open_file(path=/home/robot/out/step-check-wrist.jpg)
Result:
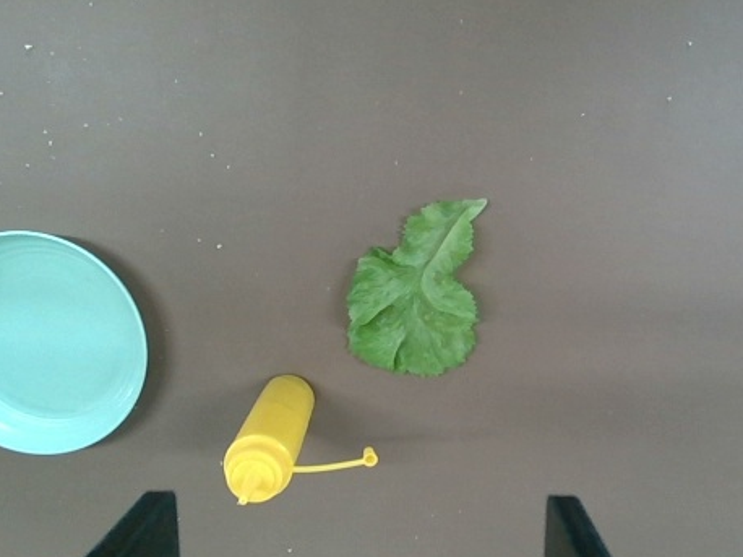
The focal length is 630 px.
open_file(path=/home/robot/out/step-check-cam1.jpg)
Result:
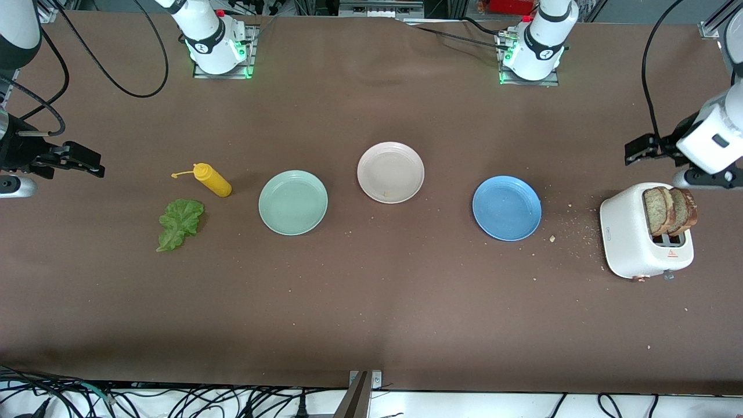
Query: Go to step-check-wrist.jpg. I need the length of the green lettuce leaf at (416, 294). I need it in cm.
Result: 14.3 centimeters.
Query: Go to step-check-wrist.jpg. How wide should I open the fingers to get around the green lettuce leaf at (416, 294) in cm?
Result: 9.9 centimeters.
